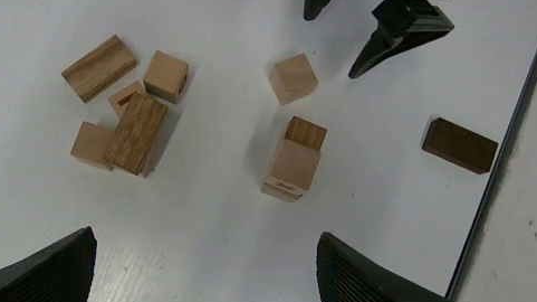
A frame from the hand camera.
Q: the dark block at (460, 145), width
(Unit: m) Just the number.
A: 0.034
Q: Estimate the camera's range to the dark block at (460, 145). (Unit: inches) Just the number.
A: 15.2
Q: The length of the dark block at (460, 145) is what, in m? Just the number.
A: 0.063
